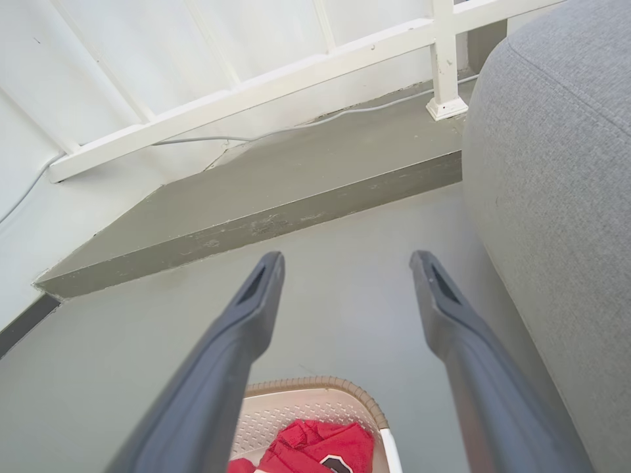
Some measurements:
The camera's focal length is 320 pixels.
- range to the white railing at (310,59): 58.5 centimeters.
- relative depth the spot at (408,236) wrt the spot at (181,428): 50.9 centimeters.
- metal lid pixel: Not found.
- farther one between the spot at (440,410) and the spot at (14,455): The spot at (14,455).
